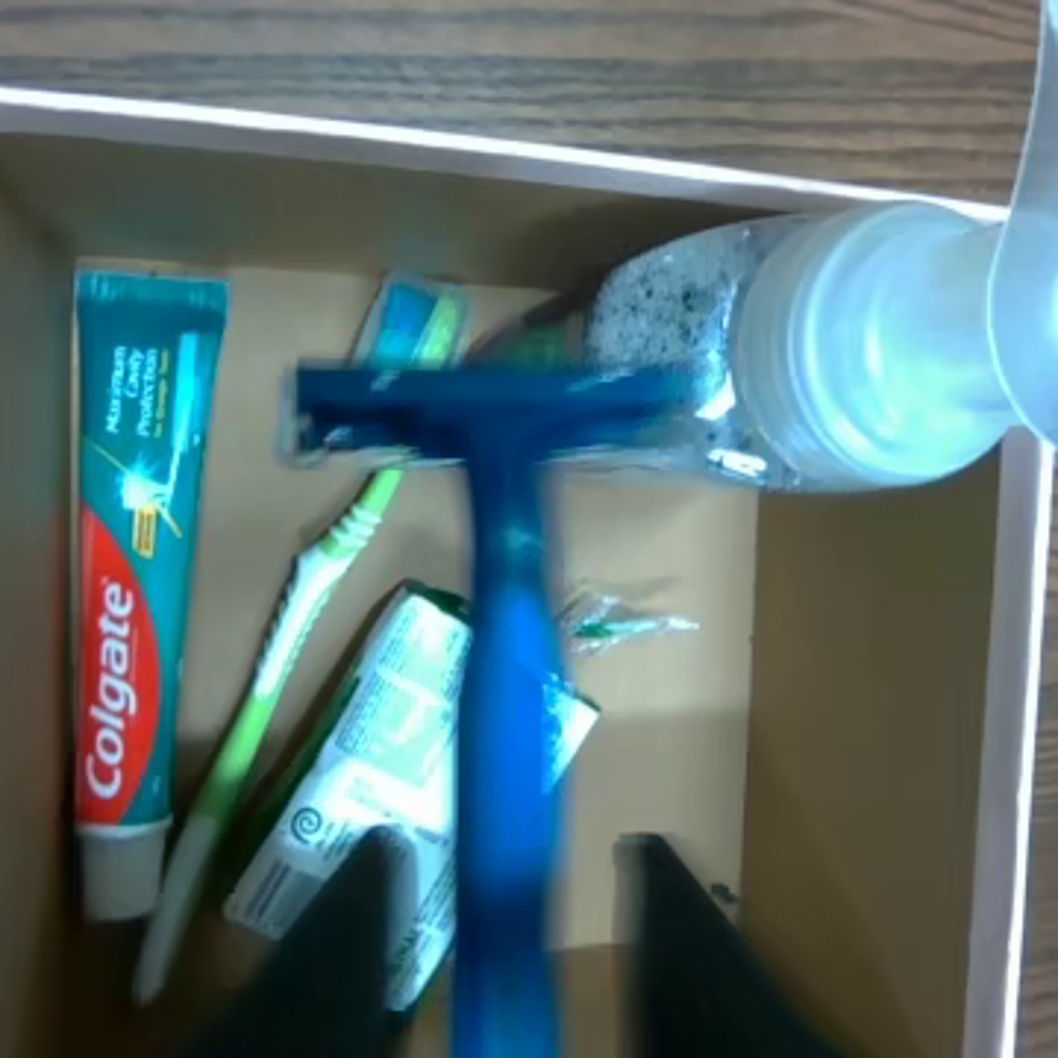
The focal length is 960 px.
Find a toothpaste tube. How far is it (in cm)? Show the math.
Pixel: (148, 312)
Edge pixels: (149, 912), (152, 278)
Size in the image = √((152 − 149)² + (912 − 278)²) = 634 px
Actual size ≈ 14.8 cm
Depth = focal length × actual size ÷ size in the image = 960 × 14.8 ÷ 634 = 22.4 cm
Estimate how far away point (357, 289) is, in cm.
23.8
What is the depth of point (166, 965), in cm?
23.2
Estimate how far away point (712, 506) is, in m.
0.268
